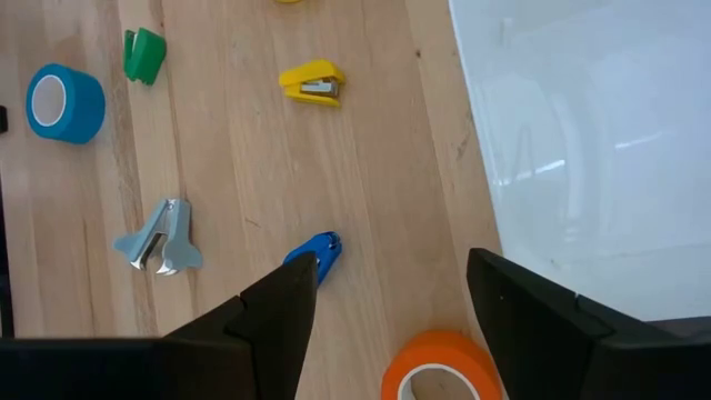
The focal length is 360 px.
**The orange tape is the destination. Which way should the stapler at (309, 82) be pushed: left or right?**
right

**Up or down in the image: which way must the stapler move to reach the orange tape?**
down

